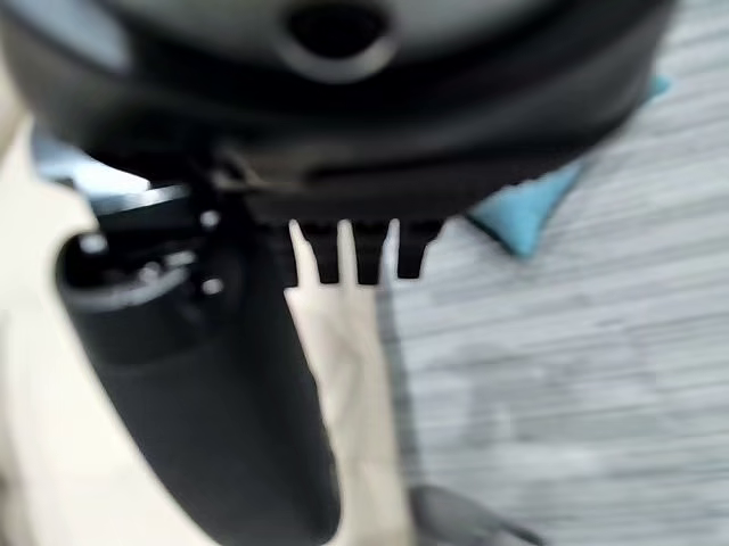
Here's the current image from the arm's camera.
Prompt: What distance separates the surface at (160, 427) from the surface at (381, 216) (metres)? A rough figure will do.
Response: Approximately 0.06 metres.

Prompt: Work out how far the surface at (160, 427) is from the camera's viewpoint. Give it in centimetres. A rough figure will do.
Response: Approximately 7 centimetres.

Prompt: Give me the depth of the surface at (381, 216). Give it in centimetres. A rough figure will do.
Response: Approximately 8 centimetres.

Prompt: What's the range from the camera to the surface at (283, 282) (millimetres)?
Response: Approximately 83 millimetres.

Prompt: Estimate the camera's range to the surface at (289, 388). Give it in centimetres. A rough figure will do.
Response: Approximately 8 centimetres.

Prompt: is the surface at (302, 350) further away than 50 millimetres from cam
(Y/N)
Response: Y.

